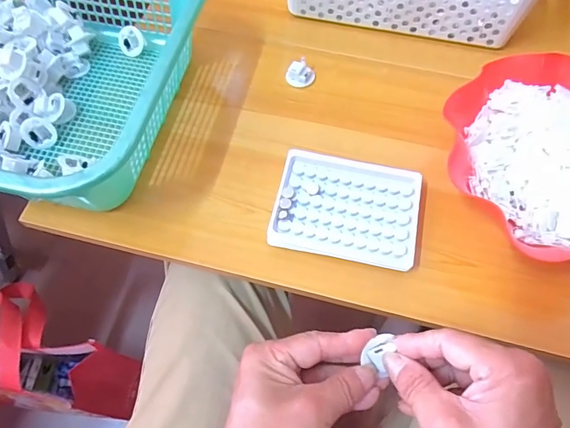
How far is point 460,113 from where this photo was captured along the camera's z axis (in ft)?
1.338

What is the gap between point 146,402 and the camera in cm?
39.3

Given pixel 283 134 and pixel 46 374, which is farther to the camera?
pixel 46 374

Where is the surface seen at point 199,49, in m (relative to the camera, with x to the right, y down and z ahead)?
(-0.105, -0.200, 0.516)

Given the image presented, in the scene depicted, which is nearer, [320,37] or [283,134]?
[283,134]

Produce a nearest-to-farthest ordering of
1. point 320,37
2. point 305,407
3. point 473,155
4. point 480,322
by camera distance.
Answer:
point 305,407 < point 480,322 < point 473,155 < point 320,37

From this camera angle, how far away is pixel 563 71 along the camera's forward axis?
422mm

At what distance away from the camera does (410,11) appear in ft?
1.617

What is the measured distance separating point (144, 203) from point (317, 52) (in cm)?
27.6

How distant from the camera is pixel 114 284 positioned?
2.860ft

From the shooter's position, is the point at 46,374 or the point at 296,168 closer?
the point at 296,168

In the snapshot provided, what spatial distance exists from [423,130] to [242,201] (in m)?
0.209

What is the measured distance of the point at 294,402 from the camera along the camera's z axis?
0.846 ft

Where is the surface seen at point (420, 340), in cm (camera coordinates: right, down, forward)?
(8.8, 8.2, 27.7)

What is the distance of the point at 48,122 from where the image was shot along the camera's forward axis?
17.29 inches

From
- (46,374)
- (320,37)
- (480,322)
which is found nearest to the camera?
(480,322)

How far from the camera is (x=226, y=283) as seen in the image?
42.8 cm

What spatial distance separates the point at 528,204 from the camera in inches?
15.64

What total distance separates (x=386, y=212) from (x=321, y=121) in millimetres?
142

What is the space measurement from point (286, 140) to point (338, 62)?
13.2 cm

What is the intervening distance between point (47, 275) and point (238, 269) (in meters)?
0.718

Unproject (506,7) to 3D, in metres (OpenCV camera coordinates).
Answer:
(0.240, -0.224, 0.462)

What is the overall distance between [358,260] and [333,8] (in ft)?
1.047
